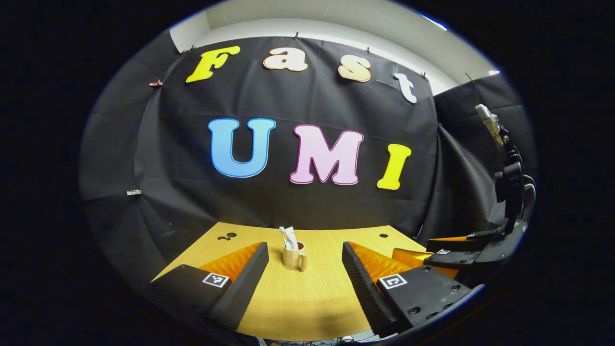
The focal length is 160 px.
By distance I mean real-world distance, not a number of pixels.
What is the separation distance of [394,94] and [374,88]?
15.2 cm

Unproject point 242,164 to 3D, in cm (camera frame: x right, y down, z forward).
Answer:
(-29.7, -6.6, 67.2)

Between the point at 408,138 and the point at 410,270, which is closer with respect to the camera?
the point at 410,270

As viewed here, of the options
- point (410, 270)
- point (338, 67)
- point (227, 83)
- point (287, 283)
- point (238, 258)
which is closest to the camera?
point (410, 270)

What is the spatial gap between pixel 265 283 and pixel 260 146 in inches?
24.82

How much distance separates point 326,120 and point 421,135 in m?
0.649

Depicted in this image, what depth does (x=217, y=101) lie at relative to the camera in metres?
0.590

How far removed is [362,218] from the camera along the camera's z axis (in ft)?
2.752

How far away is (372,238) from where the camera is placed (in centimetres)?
73.9

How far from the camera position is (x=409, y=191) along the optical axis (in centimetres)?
82.2

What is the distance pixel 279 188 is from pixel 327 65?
0.836 m

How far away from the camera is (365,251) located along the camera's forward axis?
0.122m

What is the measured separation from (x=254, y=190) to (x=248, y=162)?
0.163 metres

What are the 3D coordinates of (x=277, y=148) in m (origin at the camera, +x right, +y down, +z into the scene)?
(-0.134, -0.150, 0.698)

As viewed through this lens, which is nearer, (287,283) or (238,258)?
(238,258)

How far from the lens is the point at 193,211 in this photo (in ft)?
2.160

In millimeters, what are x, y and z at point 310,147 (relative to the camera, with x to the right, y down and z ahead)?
(19, -159, 723)

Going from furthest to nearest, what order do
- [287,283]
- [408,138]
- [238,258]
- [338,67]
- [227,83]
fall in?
[408,138]
[338,67]
[227,83]
[287,283]
[238,258]

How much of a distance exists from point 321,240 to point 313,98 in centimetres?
82.0

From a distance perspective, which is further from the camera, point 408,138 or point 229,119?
point 408,138

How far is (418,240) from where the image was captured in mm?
753

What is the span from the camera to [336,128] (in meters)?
0.725

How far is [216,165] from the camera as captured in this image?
0.643 metres
